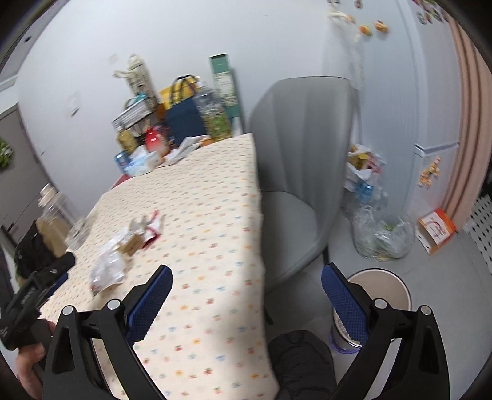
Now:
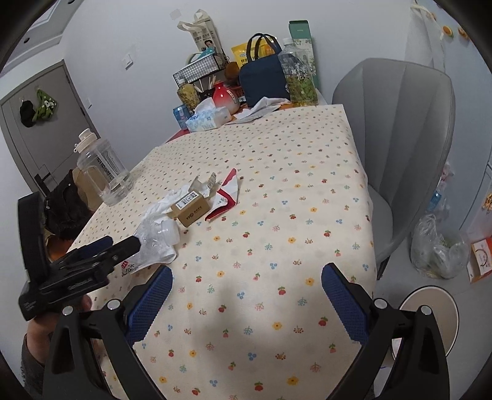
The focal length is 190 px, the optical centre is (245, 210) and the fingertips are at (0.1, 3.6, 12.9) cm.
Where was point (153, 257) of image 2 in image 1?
[111, 280]
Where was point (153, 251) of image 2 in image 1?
[110, 276]
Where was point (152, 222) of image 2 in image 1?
[107, 256]
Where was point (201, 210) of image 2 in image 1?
[138, 243]
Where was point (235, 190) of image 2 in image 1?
[158, 226]
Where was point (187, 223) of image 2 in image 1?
[130, 254]
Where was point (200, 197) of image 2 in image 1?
[136, 234]
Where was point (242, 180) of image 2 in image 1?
[164, 217]
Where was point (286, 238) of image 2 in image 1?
[188, 253]
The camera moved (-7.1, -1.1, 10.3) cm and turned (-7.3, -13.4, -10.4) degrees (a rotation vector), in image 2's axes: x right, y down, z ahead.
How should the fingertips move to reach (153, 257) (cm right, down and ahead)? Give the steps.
In image 1: (111, 280)
Lens distortion: too large to triangulate
Depth ≈ 21.1 cm
Right of the camera ≈ -11.5 cm
Down from the camera ≈ 5.8 cm
From the fingertips = (right, down, depth) − fingertips = (-11.5, 5.8, 21.1) − (0.1, 3.6, 12.9) = (-11.6, 2.2, 8.2) cm
Would closing now pinch that exact spot? no
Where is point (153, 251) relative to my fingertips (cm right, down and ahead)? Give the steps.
In image 1: (110, 276)
Lens distortion: too large to triangulate
Depth ≈ 21.2 cm
Right of the camera ≈ -11.6 cm
Down from the camera ≈ 5.1 cm
From the fingertips = (right, down, depth) − fingertips = (-11.6, 5.1, 21.2) − (0.1, 3.6, 12.9) = (-11.7, 1.5, 8.3) cm
Would closing now pinch that exact spot? no
